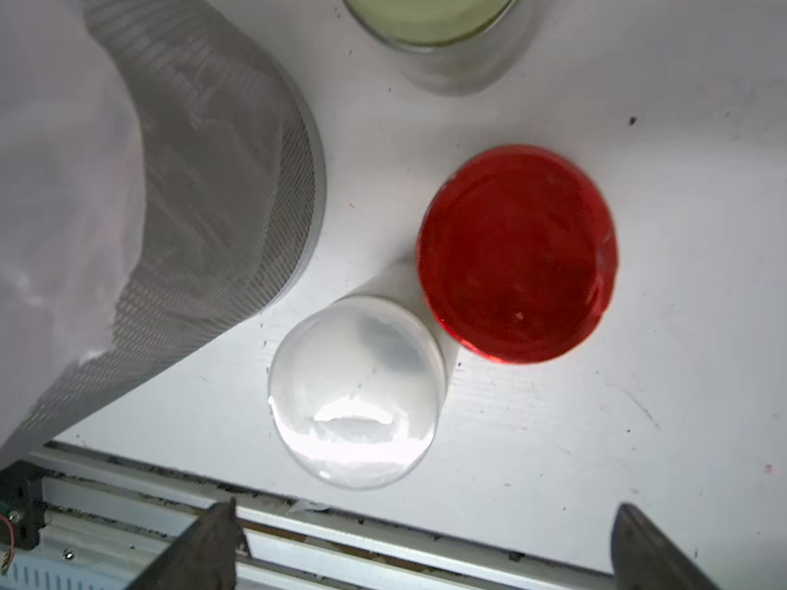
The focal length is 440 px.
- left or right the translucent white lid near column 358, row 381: Left.
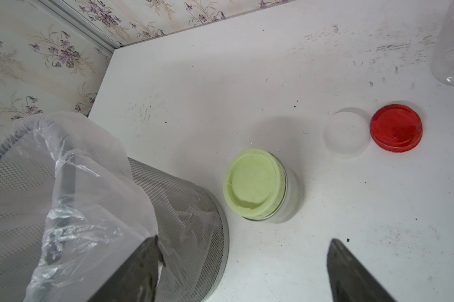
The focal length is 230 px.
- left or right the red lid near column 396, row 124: Right.
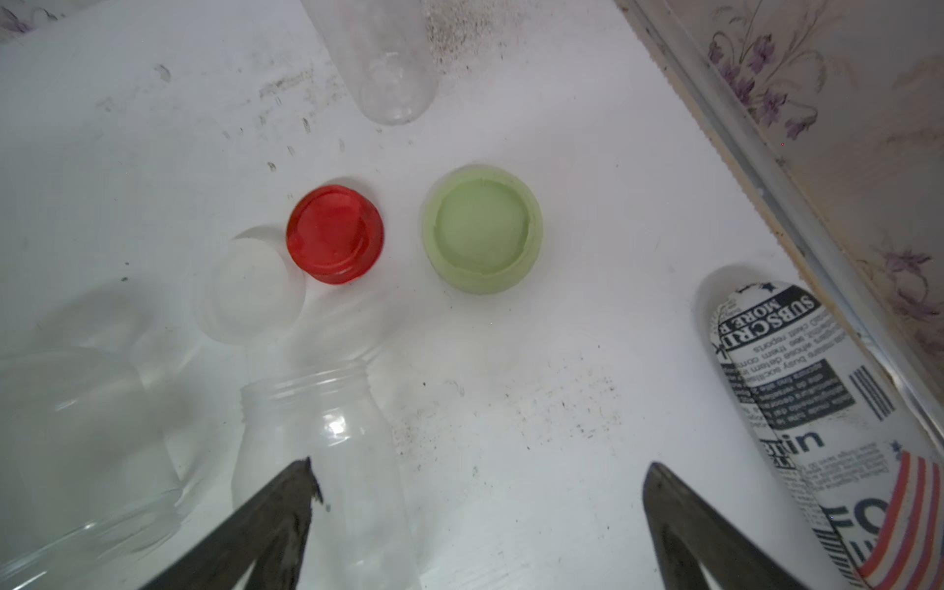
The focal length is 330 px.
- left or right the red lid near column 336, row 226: Left.
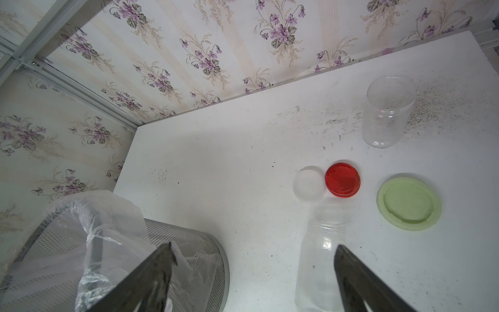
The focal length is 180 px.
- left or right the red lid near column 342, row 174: Right.
